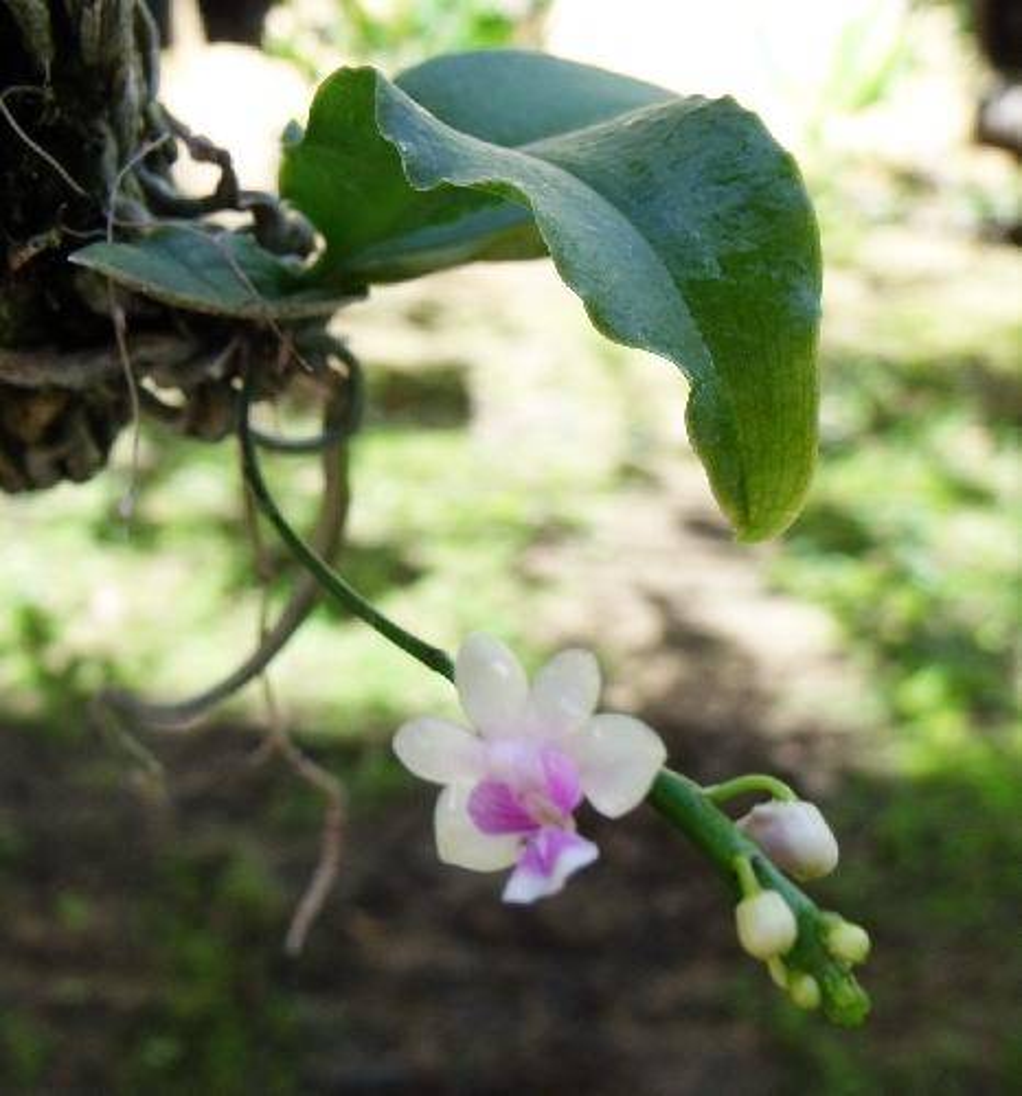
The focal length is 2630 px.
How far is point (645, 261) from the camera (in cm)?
30.9
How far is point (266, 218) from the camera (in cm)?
36.4
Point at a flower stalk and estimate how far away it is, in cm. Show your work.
Location: (667, 796)
Edges: (237, 432), (865, 994)
Apparent span = √((865 − 237)² + (994 − 432)²) = 843 px
True span ≈ 8.8 cm
Depth = focal length × true span / apparent span = 2630 × 8.8 / 843 = 27.5 cm
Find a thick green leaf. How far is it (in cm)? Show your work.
Location: (604, 224)
Edges: (327, 80), (814, 360)
Apparent span = √((814 − 327)² + (360 − 80)²) = 562 px
True span ≈ 6.7 cm
Depth = focal length × true span / apparent span = 2630 × 6.7 / 562 = 31.4 cm
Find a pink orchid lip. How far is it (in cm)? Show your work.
Location: (534, 818)
Edges: (520, 752), (551, 893)
Apparent span = √((551 − 520)² + (893 − 752)²) = 144 px
True span ≈ 1.6 cm
Depth = focal length × true span / apparent span = 2630 × 1.6 / 144 = 29.2 cm
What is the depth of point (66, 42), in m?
0.327
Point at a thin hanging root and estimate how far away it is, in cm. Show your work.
Location: (121, 327)
Edges: (126, 520), (130, 156)
Apparent span = √((130 − 126)² + (520 − 156)²) = 364 px
True span ≈ 4.6 cm
Depth = focal length × true span / apparent span = 2630 × 4.6 / 364 = 33.2 cm
